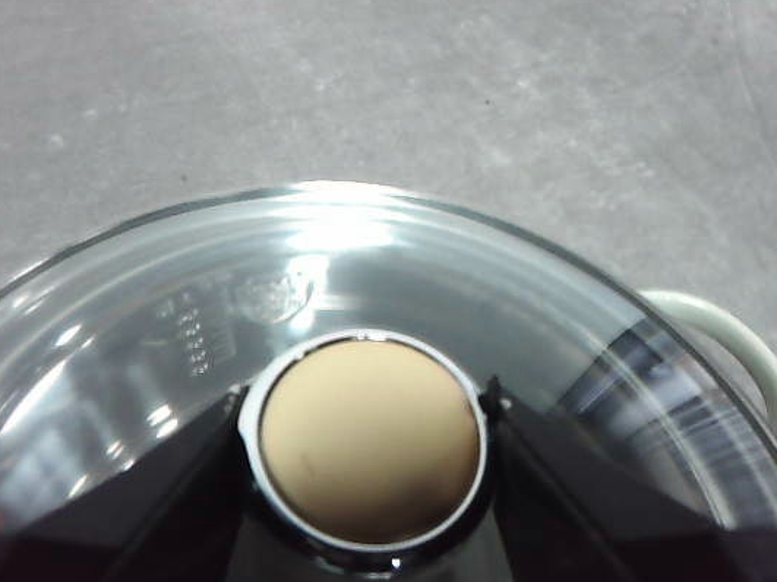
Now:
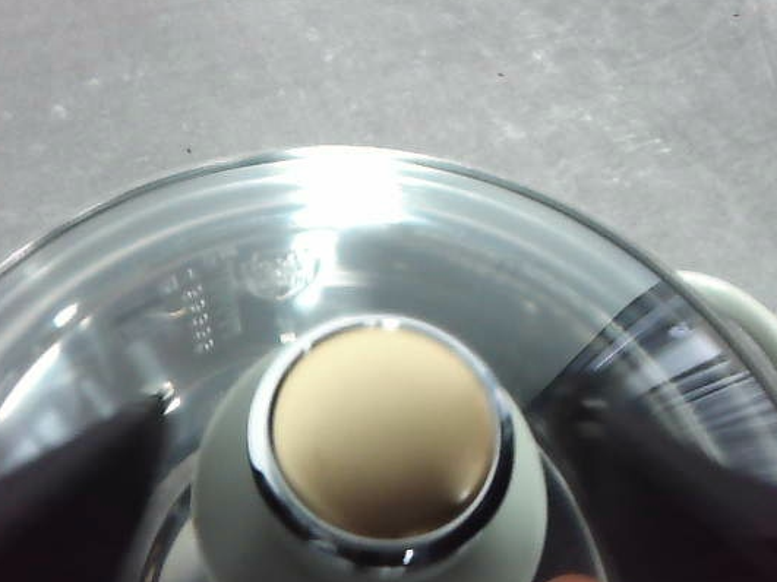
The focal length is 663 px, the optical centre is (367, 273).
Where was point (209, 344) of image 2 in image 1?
[204, 367]
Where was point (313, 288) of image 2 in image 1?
[307, 312]
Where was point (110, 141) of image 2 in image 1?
[106, 169]
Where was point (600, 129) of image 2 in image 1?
[585, 154]
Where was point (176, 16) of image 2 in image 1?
[171, 49]
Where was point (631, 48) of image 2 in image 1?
[613, 76]
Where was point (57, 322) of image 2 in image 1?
[57, 345]
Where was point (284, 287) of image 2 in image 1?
[278, 310]
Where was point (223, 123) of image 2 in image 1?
[217, 151]
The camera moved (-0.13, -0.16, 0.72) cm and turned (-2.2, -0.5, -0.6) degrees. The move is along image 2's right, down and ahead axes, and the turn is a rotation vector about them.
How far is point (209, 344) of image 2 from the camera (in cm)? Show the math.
In image 1: (204, 367)
Lens distortion: small
Corrected for the turn = (204, 367) rotated by (2.2, 0.5, 0.6) degrees = (210, 339)
Shift in y = 339 - 344 = -5 px, too small to triangulate
Estimated depth: about 22.3 cm
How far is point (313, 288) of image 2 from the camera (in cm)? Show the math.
In image 1: (307, 312)
Lens distortion: small
Corrected for the turn = (307, 312) rotated by (2.2, 0.5, 0.6) degrees = (313, 286)
Shift in y = 286 - 288 = -2 px, too small to triangulate
Estimated depth: about 22.3 cm
